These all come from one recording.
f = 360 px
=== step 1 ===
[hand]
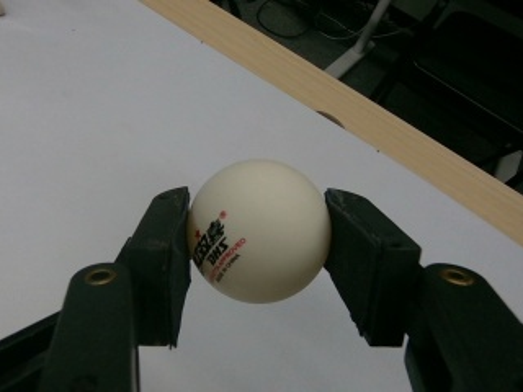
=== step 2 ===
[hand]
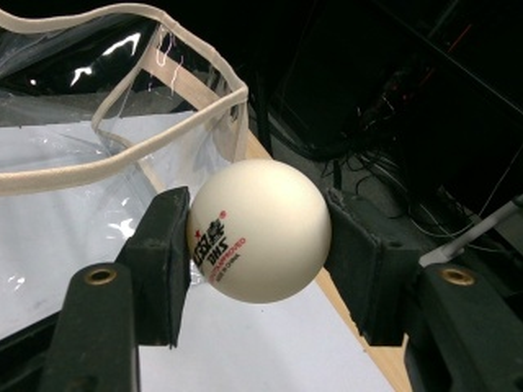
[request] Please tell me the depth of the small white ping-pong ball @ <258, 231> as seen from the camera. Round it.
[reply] 8 cm
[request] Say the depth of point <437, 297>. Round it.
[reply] 6 cm
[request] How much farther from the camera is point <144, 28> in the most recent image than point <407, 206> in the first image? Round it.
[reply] 5 cm
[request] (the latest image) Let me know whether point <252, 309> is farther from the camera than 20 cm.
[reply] yes
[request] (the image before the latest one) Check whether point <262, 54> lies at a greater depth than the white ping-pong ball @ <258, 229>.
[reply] yes
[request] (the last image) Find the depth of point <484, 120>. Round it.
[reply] 134 cm
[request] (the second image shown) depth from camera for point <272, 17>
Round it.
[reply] 131 cm
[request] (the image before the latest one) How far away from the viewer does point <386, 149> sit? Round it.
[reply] 37 cm
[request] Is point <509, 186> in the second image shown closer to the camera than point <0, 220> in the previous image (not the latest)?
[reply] no
